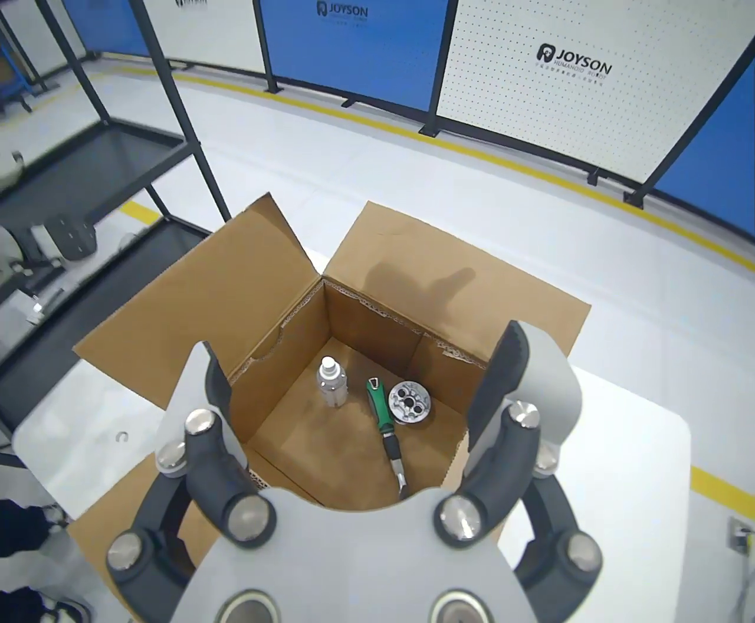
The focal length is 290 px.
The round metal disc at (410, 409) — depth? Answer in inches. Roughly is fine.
The depth is 15 in.
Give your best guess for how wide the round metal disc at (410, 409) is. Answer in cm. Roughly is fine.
6 cm or so.
